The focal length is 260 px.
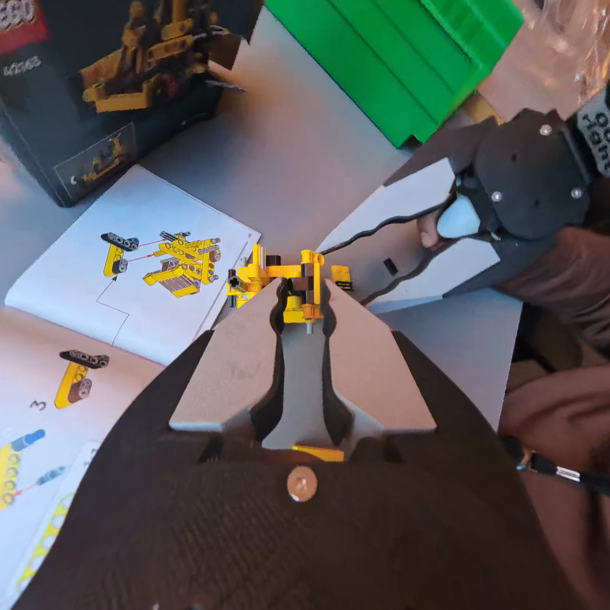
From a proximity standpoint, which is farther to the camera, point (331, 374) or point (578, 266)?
point (578, 266)

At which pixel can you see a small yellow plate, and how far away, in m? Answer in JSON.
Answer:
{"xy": [341, 275], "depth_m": 0.228}

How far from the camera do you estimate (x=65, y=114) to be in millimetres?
117

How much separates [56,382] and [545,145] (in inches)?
11.27

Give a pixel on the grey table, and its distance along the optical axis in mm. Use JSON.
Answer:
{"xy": [297, 148], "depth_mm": 252}

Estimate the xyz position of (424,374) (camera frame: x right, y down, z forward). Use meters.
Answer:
(0.036, 0.021, 0.078)

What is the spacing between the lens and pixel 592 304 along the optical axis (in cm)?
29.2

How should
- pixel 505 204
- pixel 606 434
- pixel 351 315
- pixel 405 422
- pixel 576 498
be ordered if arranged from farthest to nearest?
pixel 606 434 → pixel 576 498 → pixel 505 204 → pixel 351 315 → pixel 405 422

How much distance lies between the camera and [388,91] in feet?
0.90

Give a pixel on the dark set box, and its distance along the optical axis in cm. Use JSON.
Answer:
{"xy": [99, 99], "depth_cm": 12.7}

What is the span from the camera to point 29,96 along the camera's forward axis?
3.97 inches

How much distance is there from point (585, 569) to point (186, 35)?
0.47 m

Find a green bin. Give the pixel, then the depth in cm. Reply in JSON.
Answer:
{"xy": [396, 59], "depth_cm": 25.0}

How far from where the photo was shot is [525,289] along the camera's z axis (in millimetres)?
295

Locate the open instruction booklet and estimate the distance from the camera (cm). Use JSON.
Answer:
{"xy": [132, 264], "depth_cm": 16.6}

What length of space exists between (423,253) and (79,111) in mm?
290

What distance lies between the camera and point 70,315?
146 mm

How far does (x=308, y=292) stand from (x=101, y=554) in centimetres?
12.1

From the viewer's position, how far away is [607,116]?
0.12 metres

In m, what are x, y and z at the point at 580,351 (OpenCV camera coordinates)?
(0.453, 0.077, 0.420)

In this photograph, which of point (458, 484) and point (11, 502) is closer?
point (458, 484)

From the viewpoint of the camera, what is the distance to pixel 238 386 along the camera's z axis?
0.241 feet
